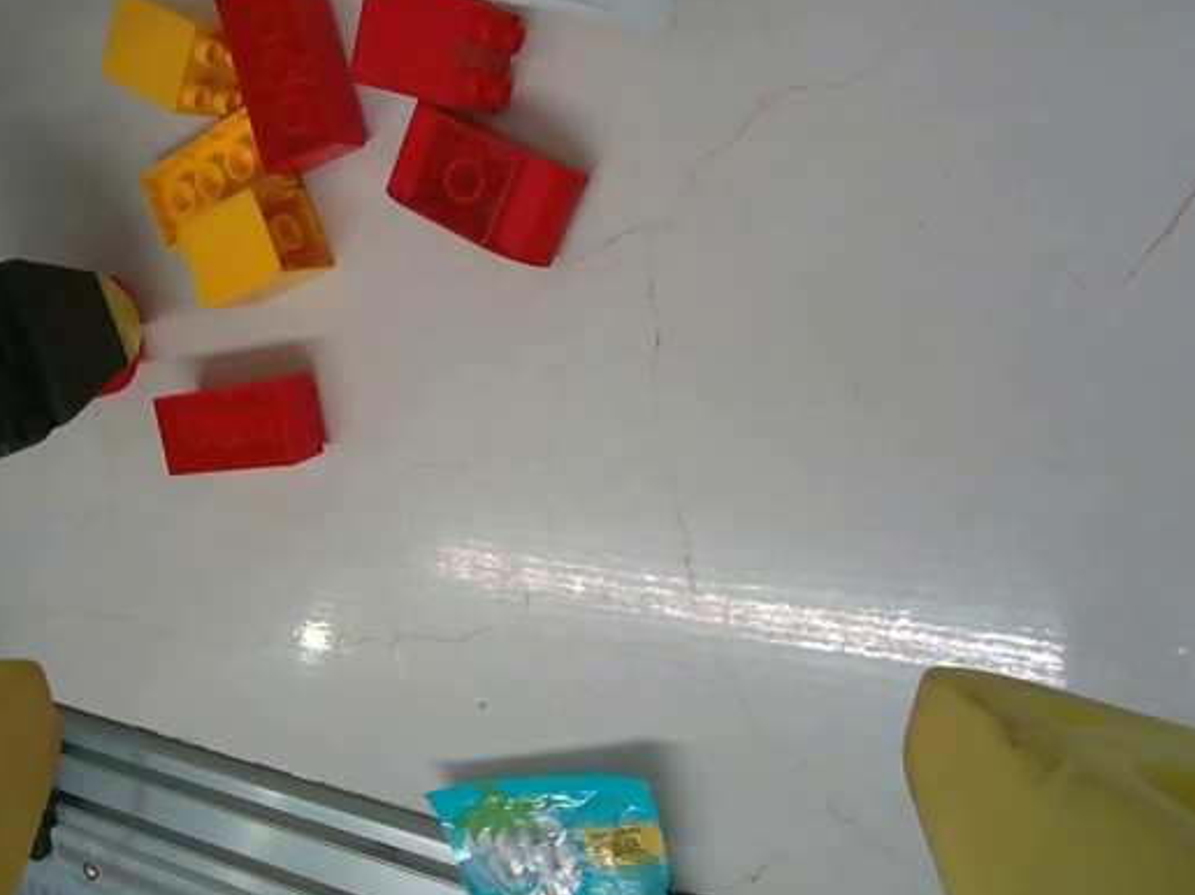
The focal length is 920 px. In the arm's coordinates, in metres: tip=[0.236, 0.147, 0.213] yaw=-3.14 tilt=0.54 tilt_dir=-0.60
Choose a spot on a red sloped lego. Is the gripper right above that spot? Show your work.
Red sloped lego: at (300, 98)
Where the gripper would land: (775, 393)
Gap right in the picture ≈ -0.153 m
Gap up in the picture ≈ 0.090 m
Picture right, in the arm's axes = (cos(yaw), sin(yaw)) = (cos(-3.14), sin(-3.14)) = (-1.000, -0.002)
Picture up, in the arm's axes = (-sin(yaw), cos(yaw)) = (0.002, -1.000)
Move = gap right × picture right + gap up × picture up = -0.153 × (-1.000, -0.002) + 0.090 × (0.002, -1.000) = (0.153, -0.090) m
New position = tip + move = (0.236, 0.147) + (0.153, -0.090) = (0.389, 0.057) m
Distance to move = √(0.153² + (-0.090)²) = 0.178 m
Lined up (within 0.02 m)? 0.178 ≥ 0.02, so no
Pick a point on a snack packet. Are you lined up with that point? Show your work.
Snack packet: at (558, 856)
Where the gripper would land: (775, 393)
Gap right in the picture ≈ -0.060 m
Gap up in the picture ≈ -0.169 m
Picture right, in the arm's axes = (cos(yaw), sin(yaw)) = (cos(-3.14), sin(-3.14)) = (-1.000, -0.002)
Picture up, in the arm's axes = (-sin(yaw), cos(yaw)) = (0.002, -1.000)
Move = gap right × picture right + gap up × picture up = -0.060 × (-1.000, -0.002) + (-0.169) × (0.002, -1.000) = (0.060, 0.169) m
New position = tip + move = (0.236, 0.147) + (0.060, 0.169) = (0.296, 0.316) m
Distance to move = √(0.060² + 0.169²) = 0.179 m
Lined up (within 0.02 m)? 0.179 ≥ 0.02, so no
